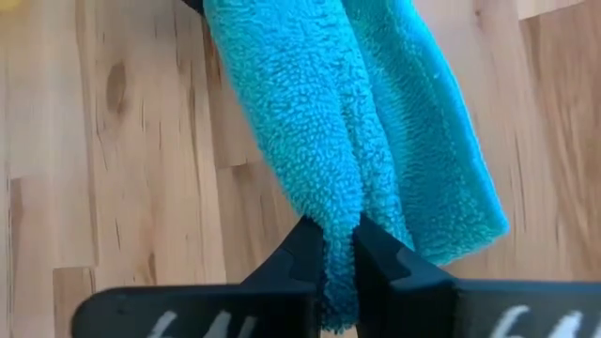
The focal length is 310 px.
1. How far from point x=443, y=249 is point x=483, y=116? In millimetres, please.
Around 48 millimetres.
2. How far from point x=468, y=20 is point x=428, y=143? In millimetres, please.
Around 48 millimetres.
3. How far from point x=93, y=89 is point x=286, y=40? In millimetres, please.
Around 145 millimetres.
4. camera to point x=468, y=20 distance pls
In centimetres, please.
Around 11.0 centimetres.
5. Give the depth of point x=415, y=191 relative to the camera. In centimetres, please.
Around 10.6 centimetres.
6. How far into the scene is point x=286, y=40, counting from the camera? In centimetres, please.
Around 11.2 centimetres.
